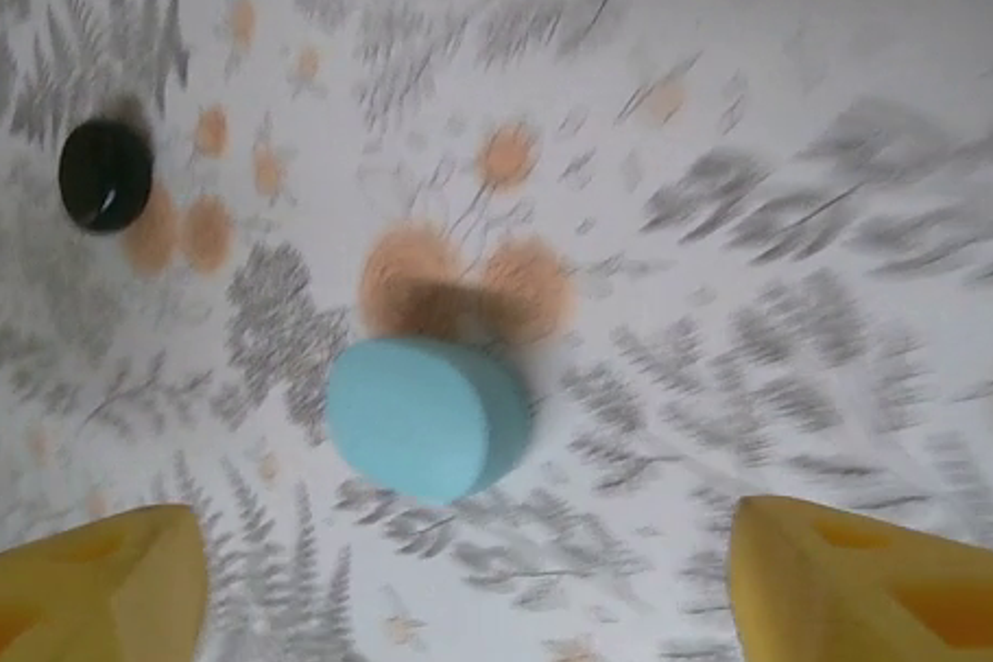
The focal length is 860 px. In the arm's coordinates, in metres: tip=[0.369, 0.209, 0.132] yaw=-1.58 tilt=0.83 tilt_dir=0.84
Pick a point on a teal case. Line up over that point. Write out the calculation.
Teal case: at (426, 416)
Where the gripper would land: (817, 402)
Offset right in the picture ~ -0.093 m
Offset up in the picture ~ -0.008 m
Picture right, in the arm's axes = (cos(yaw), sin(yaw)) = (cos(-1.58), sin(-1.58)) = (-0.009, -1.000)
Picture up, in the arm's axes = (-sin(yaw), cos(yaw)) = (1.000, -0.009)
Move = offset right * picture right + offset up * picture up = -0.093 * (-0.009, -1.000) + (-0.008) * (1.000, -0.009) = (-0.007, 0.093) m
Goal = tip + move = (0.369, 0.209) + (-0.007, 0.093) = (0.362, 0.302) m
Length of the move = sqrt((-0.007)**2 + 0.093**2) = 0.093 m
Already lined up (within 0.02 m)? 0.093 >= 0.02, so no
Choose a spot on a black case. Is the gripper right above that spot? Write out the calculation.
Black case: at (105, 173)
Where the gripper would land: (817, 402)
Offset right in the picture ~ -0.265 m
Offset up in the picture ~ 0.074 m
Picture right, in the arm's axes = (cos(yaw), sin(yaw)) = (cos(-1.58), sin(-1.58)) = (-0.009, -1.000)
Picture up, in the arm's axes = (-sin(yaw), cos(yaw)) = (1.000, -0.009)
Move = offset right * picture right + offset up * picture up = -0.265 * (-0.009, -1.000) + 0.074 * (1.000, -0.009) = (0.076, 0.264) m
Goal = tip + move = (0.369, 0.209) + (0.076, 0.264) = (0.445, 0.473) m
Length of the move = sqrt(0.076**2 + 0.264**2) = 0.275 m
Lined up (within 0.02 m)? 0.275 >= 0.02, so no
